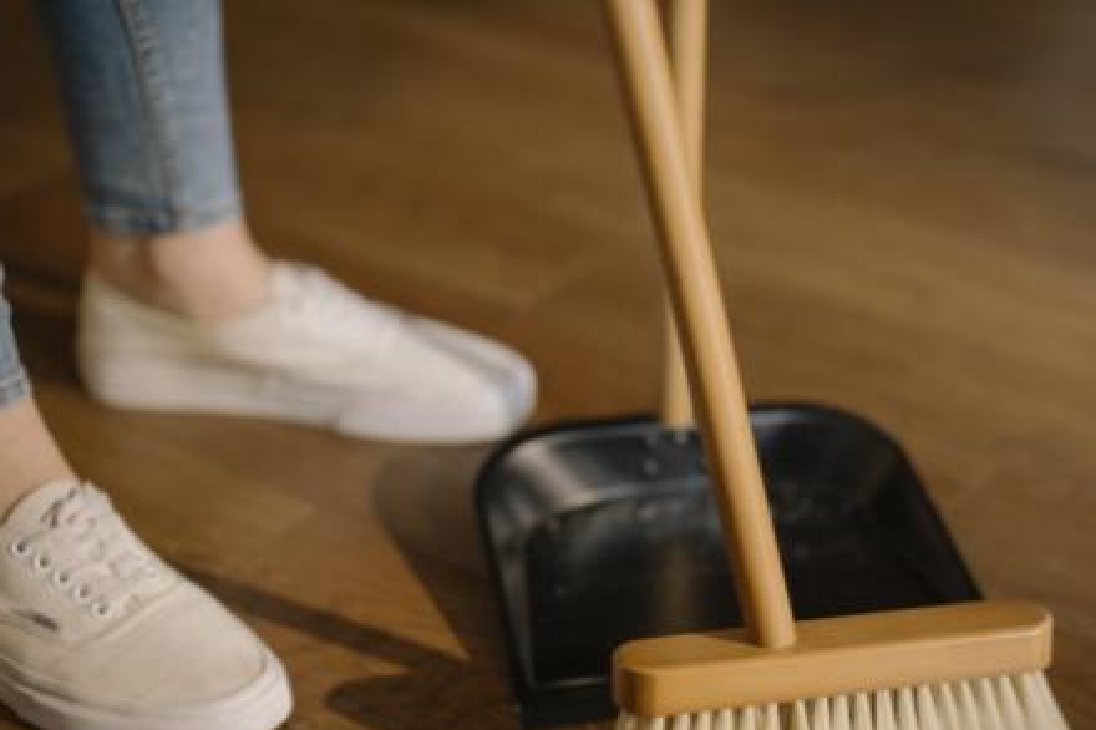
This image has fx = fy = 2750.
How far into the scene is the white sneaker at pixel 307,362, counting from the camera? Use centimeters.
161.2 cm
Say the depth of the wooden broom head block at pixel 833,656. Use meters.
1.253 m
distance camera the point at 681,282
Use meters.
1.246 m
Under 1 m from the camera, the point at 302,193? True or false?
False
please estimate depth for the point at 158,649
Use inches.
53.3 in
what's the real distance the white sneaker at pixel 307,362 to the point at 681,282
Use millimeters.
424 mm
